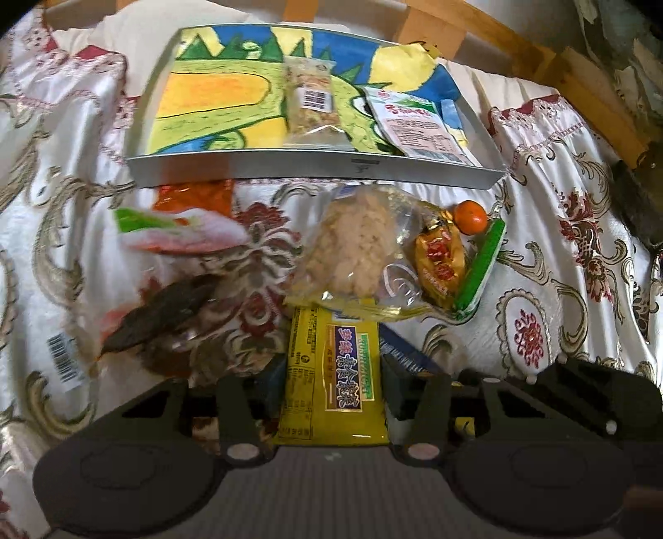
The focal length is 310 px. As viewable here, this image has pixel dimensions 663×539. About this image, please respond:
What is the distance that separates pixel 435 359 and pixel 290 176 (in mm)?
173

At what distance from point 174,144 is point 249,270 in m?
0.139

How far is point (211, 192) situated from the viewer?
8.33 inches

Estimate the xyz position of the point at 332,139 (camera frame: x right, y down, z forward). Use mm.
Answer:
(-1, -121, 230)

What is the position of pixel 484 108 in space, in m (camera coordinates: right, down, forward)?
(0.217, -0.260, 0.350)

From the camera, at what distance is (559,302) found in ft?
0.740

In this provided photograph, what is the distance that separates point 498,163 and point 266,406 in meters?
0.323

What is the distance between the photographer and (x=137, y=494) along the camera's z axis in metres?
0.040

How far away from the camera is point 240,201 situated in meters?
0.216

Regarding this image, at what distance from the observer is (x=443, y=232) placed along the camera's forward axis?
0.772ft

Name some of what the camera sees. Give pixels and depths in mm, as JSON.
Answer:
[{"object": "yellow foil snack packet", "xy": [332, 386], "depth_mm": 135}, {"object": "white floral satin bedspread", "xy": [560, 257], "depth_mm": 248}, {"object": "small orange fruit", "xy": [470, 217], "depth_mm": 257}, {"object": "shallow silver tray", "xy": [315, 170], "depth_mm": 230}]

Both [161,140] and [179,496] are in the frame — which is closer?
[179,496]

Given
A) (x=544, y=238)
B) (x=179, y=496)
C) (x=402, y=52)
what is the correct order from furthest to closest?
(x=402, y=52), (x=544, y=238), (x=179, y=496)

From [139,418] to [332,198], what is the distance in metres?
0.188

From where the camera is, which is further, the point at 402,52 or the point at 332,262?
the point at 402,52

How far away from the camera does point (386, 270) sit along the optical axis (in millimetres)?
190

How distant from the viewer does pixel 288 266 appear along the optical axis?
200 millimetres

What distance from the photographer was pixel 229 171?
210mm
